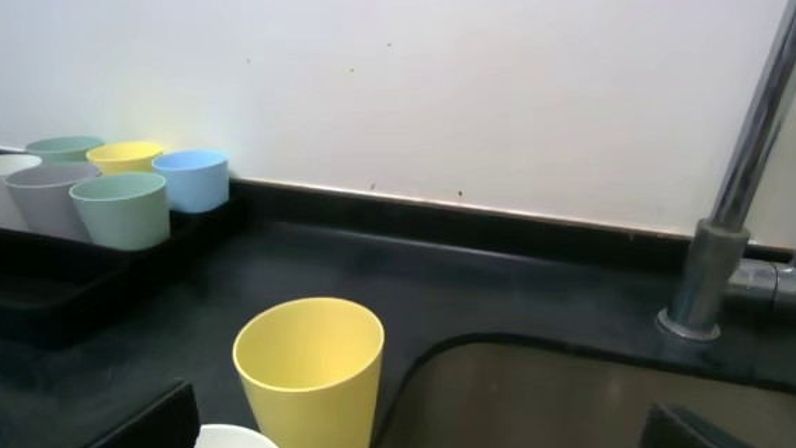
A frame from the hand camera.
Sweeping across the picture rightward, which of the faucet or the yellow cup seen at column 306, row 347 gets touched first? the yellow cup
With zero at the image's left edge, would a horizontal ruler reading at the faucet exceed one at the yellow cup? yes
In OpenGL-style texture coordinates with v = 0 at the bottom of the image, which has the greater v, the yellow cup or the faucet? the faucet
